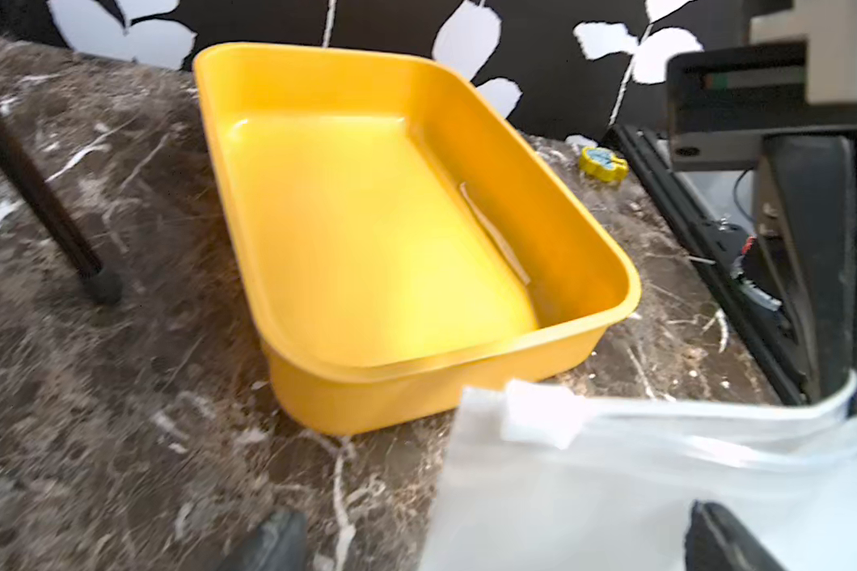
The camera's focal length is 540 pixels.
### remaining end effector advance to the yellow bin @ (433, 272)? Report lengths in cm.
Close to 30.2 cm.

### The yellow bin @ (433, 272) sits on which side of the fingers, left or right?
From what I can see, left.

